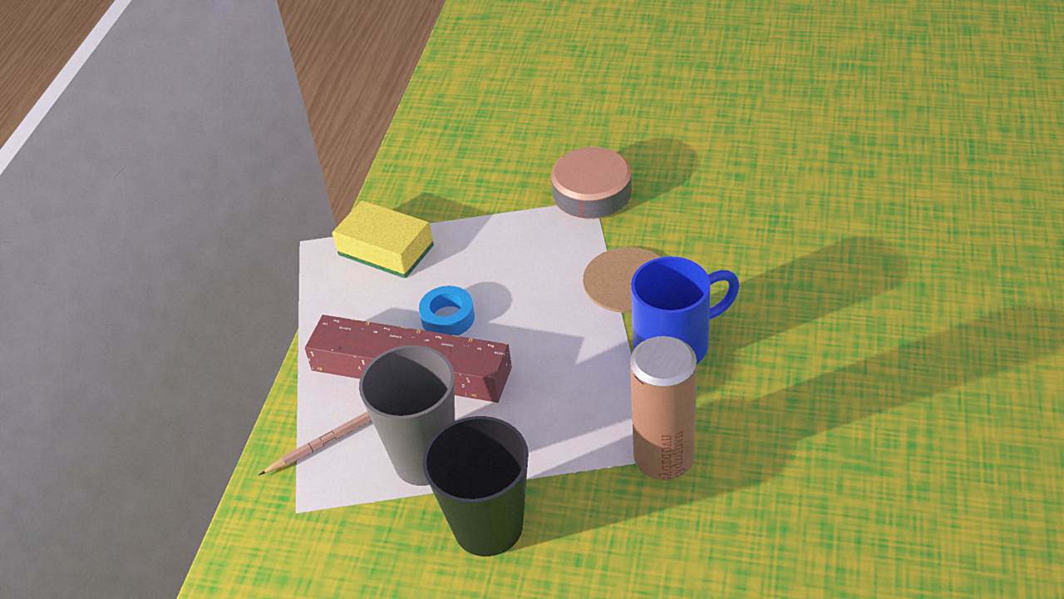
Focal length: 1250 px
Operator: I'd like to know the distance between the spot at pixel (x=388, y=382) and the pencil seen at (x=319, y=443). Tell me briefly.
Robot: From the spot at pixel (x=388, y=382) to the pencil seen at (x=319, y=443) it is 4.1 inches.
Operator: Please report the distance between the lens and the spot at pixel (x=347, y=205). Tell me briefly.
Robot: Seen from the camera, the spot at pixel (x=347, y=205) lies at a depth of 98.1 inches.
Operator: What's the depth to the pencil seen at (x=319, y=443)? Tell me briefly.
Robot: Seen from the camera, the pencil seen at (x=319, y=443) lies at a depth of 44.5 inches.
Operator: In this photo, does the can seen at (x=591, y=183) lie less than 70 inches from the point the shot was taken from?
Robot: yes
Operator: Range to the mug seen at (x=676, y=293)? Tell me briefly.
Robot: Along the camera's viewing axis, the mug seen at (x=676, y=293) is 46.8 inches out.
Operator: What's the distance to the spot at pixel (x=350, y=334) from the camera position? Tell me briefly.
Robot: The spot at pixel (x=350, y=334) has a depth from the camera of 46.7 inches.
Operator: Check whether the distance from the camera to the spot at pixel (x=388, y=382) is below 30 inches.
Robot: no
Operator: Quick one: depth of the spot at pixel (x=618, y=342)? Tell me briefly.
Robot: Looking through the camera, the spot at pixel (x=618, y=342) is about 47.2 inches away.
